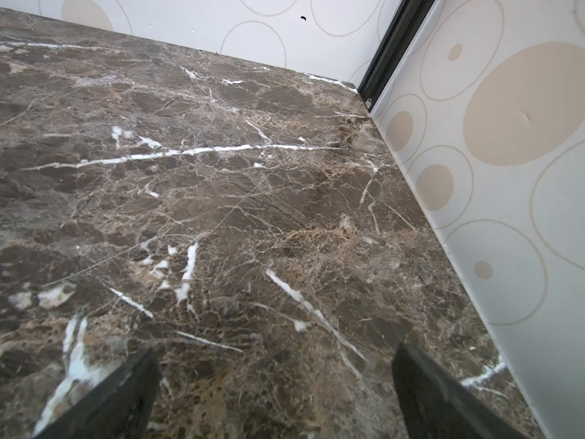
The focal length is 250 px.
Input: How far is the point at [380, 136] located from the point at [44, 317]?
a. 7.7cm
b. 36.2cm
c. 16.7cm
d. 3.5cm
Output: b. 36.2cm
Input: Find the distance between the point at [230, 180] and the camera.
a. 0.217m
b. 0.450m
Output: a. 0.217m
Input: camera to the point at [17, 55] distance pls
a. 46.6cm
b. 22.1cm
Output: b. 22.1cm
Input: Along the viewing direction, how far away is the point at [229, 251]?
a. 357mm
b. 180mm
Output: b. 180mm
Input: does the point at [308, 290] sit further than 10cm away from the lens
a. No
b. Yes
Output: b. Yes
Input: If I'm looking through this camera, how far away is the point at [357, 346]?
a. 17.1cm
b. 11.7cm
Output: a. 17.1cm
